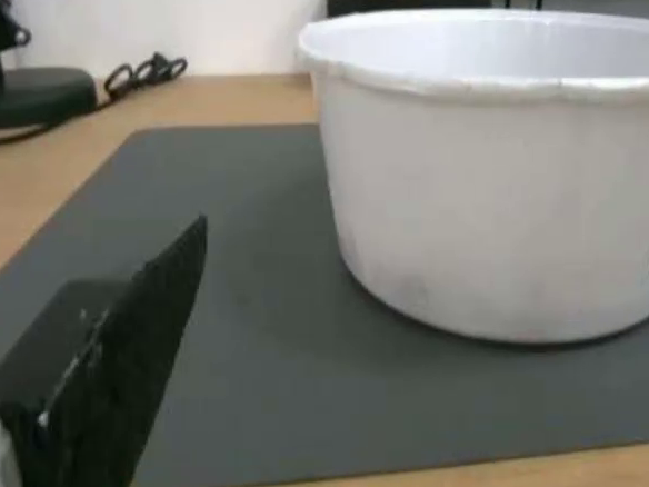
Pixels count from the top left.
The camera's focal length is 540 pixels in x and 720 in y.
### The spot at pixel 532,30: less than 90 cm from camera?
yes

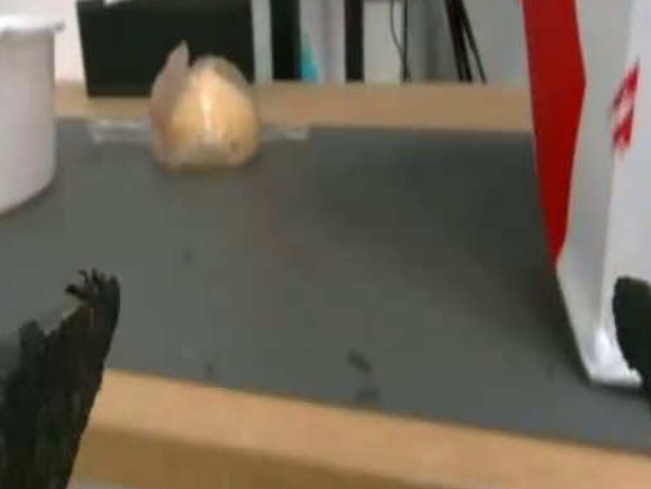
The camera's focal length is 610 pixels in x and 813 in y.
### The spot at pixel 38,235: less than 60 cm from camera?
yes

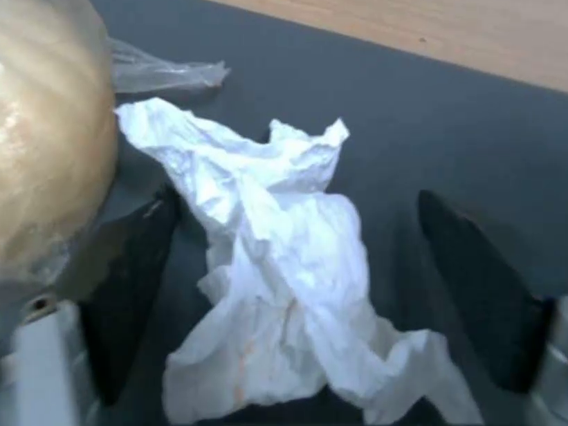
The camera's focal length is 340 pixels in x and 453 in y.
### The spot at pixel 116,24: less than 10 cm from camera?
no

